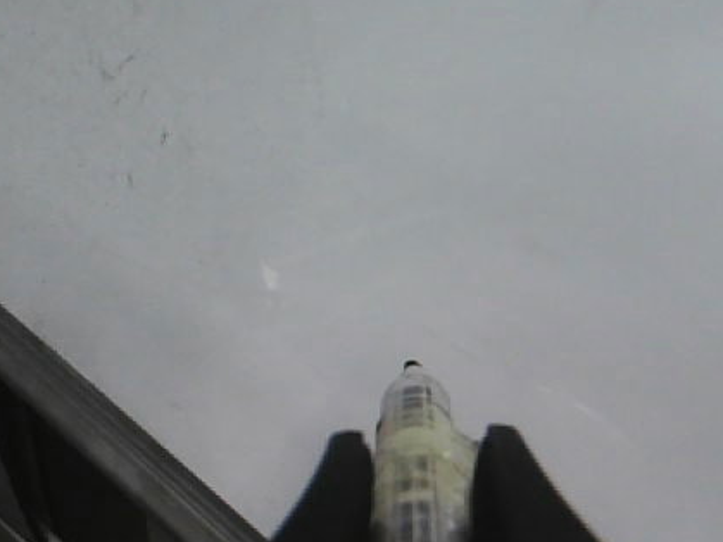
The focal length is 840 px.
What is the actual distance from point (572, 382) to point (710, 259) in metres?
0.055

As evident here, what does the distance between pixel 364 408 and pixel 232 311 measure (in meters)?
0.061

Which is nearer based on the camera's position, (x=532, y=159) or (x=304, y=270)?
(x=532, y=159)

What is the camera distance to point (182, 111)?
0.323 metres

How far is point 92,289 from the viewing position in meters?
0.326

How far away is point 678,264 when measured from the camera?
247 mm

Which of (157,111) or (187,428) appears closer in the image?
(187,428)

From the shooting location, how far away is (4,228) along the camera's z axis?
0.347 meters

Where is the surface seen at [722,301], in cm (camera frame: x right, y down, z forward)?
(10.6, 0.9, 24.1)

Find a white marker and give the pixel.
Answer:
(418,491)

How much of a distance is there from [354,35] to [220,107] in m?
0.057

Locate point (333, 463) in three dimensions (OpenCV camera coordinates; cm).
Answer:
(-0.3, 2.3, 10.3)

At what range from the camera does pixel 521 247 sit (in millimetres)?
266

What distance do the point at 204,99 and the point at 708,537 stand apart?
22.6cm

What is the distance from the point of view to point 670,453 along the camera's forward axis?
0.790ft

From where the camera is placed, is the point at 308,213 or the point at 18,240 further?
the point at 18,240

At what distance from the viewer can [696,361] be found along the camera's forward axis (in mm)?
241

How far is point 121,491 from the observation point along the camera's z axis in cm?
30.3
